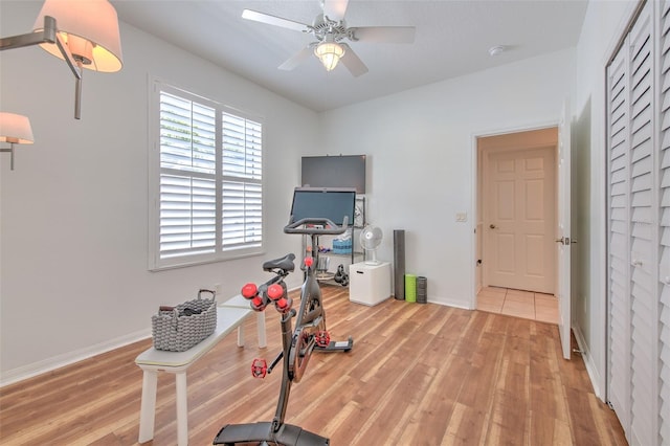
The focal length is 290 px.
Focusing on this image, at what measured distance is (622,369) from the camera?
4.72 feet

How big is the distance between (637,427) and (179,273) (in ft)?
11.1

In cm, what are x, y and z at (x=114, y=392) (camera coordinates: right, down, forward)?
(-142, 109, 184)

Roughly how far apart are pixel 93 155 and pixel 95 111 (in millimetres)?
359

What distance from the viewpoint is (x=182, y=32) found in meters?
2.62

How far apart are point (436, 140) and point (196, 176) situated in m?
2.91

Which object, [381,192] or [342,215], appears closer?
[342,215]

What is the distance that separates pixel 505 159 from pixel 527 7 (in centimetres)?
250

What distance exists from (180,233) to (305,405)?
206 cm

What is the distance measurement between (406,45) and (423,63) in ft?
1.46

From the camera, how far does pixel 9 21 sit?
1.96 m

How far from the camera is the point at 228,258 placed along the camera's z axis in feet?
11.0

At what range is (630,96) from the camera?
135 centimetres

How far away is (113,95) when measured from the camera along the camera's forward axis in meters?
2.41

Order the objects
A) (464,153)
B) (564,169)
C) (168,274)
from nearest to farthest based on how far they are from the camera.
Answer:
(564,169)
(168,274)
(464,153)

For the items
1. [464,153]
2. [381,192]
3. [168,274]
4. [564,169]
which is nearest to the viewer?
[564,169]

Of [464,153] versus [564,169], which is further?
[464,153]

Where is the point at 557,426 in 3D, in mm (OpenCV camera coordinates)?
(1188, 1087, 1523)

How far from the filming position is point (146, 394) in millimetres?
1420

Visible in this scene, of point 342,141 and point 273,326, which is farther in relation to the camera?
point 342,141

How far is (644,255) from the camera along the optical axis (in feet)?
3.95

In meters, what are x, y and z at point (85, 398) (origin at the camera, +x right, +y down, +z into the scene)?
(-1.56, 1.09, 1.78)

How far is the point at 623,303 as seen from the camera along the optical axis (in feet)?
4.69
